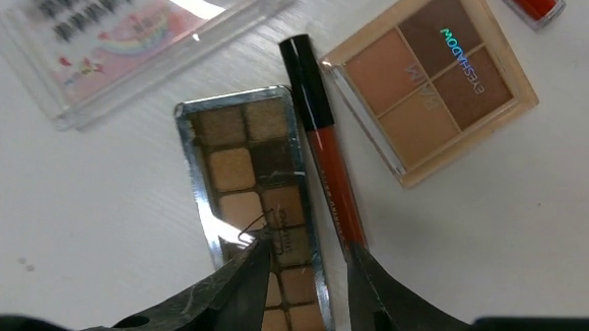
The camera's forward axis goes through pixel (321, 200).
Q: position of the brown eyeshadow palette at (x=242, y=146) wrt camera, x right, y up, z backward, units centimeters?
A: (-3.6, 2.4, -17.9)
